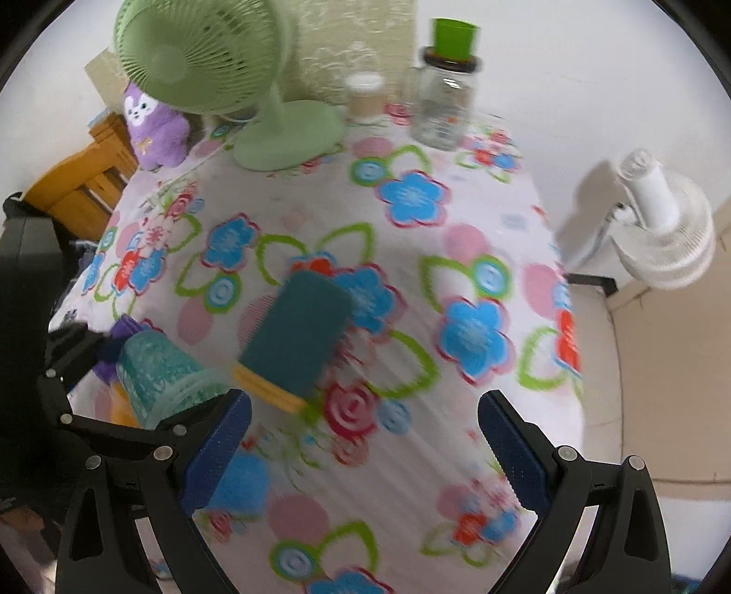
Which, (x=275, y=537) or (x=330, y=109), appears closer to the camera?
(x=275, y=537)

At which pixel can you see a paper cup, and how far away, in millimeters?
(364, 97), 338 millimeters

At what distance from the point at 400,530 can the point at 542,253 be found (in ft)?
1.079

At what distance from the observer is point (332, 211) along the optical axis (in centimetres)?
31.6

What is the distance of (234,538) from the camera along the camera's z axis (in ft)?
0.599

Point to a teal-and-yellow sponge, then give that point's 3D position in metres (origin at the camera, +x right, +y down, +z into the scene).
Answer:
(296, 339), at (-0.052, 0.032, 0.209)

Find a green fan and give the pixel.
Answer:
(204, 57)

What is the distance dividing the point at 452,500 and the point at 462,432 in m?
0.066

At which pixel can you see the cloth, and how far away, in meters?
[458, 228], 0.300 meters

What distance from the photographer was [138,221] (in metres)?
0.345

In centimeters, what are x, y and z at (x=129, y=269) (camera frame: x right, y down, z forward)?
(-34.6, -4.7, 31.0)

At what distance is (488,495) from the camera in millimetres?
195

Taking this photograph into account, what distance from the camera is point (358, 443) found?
22.2 centimetres

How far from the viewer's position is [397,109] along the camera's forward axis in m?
0.399

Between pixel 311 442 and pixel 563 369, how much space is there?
0.851 feet

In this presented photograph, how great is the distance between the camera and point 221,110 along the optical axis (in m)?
0.241

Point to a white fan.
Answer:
[661, 228]

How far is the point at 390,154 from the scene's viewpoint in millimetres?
351

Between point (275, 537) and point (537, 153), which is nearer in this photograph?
point (275, 537)

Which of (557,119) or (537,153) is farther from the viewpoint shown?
(537,153)

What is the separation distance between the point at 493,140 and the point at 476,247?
222mm

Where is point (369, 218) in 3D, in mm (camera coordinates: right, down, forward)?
(4, -88, 310)
